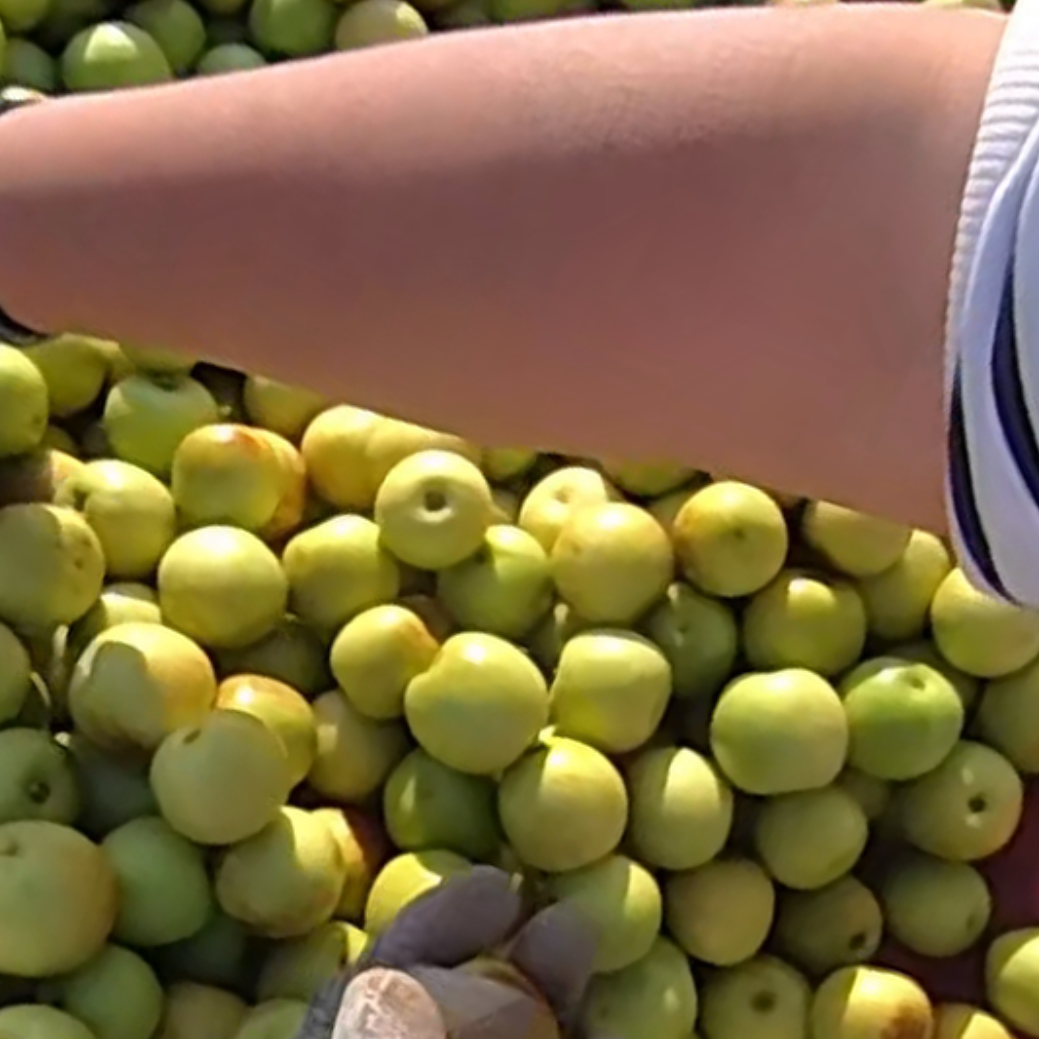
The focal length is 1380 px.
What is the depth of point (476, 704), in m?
0.354
